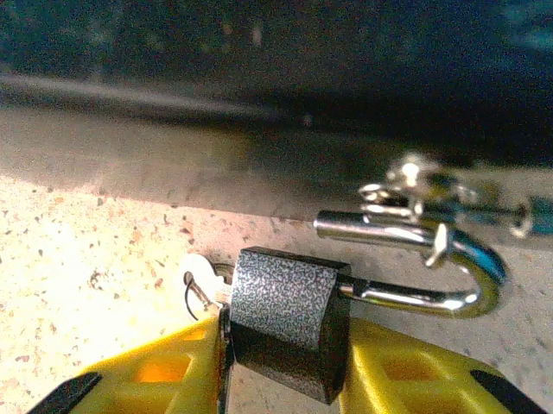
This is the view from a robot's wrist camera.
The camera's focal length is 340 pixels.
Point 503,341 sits 97 mm from the camera.
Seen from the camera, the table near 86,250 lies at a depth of 114 mm.
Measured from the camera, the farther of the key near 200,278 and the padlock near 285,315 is the key.
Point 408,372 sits 73 mm from the camera.
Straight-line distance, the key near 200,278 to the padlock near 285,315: 40 mm.
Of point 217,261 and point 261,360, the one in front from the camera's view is point 261,360.
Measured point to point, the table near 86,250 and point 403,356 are 102 mm apart.
